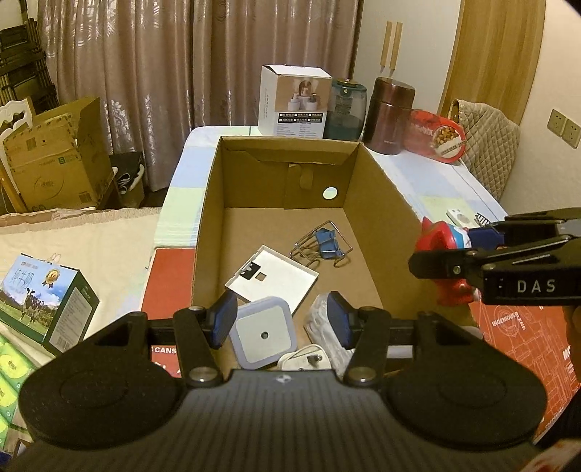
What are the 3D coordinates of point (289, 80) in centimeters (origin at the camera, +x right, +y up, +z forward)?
(1.3, 32.0, 51.7)

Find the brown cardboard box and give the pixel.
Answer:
[210, 217]

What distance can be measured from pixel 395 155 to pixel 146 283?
658mm

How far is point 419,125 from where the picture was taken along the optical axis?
2.181ft

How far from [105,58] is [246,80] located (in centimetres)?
85.1

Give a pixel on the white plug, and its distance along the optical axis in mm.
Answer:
[303,361], 246 mm

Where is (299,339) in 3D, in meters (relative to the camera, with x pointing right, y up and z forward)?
(0.017, -0.124, 0.289)

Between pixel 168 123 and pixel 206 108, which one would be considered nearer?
pixel 206 108

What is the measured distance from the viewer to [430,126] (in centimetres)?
65.5

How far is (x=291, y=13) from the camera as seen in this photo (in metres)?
1.092

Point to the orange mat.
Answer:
(516,337)

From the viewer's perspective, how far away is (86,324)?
500 mm

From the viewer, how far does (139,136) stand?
4.816 feet

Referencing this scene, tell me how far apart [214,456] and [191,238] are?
0.380m

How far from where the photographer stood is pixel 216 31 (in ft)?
3.576

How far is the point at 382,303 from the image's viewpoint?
33.0cm

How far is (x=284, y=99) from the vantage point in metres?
0.546

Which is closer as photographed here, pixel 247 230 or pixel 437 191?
pixel 247 230

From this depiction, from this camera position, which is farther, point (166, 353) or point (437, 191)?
point (437, 191)

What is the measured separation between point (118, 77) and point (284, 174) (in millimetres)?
1422
